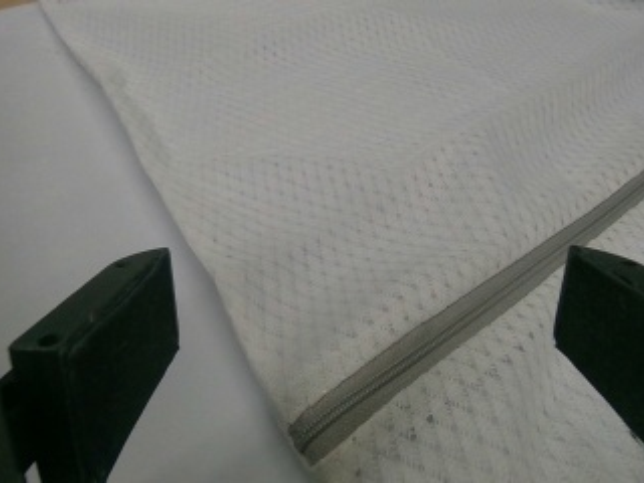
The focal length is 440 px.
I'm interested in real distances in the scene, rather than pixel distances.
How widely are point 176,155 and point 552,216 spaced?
17.5 cm

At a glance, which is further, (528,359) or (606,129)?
(606,129)

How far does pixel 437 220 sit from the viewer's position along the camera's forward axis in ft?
0.606

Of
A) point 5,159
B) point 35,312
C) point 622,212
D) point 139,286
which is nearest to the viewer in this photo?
point 139,286

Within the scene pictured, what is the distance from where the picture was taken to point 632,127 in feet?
0.734

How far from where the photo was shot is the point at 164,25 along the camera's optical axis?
306 mm

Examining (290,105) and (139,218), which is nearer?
(139,218)

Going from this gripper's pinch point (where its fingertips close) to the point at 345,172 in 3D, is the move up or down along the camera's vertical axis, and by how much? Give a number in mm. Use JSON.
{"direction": "up", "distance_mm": 40}

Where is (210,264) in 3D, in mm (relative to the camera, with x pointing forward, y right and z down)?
(172, -44, 9)

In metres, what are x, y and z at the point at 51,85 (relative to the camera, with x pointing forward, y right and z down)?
(0.260, -0.163, -0.094)

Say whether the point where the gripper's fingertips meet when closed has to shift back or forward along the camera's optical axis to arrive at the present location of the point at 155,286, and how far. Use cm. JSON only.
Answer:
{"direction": "back", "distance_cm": 2.9}

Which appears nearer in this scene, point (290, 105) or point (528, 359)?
point (528, 359)

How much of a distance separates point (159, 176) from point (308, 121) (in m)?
0.081

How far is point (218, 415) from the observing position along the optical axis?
13.5cm

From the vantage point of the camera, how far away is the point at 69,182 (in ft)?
0.671

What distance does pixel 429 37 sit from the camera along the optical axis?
287mm

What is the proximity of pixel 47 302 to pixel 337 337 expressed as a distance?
4.29 inches

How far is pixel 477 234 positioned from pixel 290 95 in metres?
0.132

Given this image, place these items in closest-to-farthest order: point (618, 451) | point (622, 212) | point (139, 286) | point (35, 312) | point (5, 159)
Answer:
1. point (139, 286)
2. point (618, 451)
3. point (35, 312)
4. point (622, 212)
5. point (5, 159)

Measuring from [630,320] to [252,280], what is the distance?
0.121 m

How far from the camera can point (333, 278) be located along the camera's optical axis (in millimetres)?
167

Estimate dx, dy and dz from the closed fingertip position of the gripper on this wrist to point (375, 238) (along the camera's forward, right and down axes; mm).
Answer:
(65, 13, -9)

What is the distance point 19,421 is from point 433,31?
30.8 centimetres

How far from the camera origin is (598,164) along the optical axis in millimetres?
206

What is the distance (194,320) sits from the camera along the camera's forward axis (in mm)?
156

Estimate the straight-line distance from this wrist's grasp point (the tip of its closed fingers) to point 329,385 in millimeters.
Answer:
46

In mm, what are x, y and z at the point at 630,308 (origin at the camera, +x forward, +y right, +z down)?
(74, 53, 12)
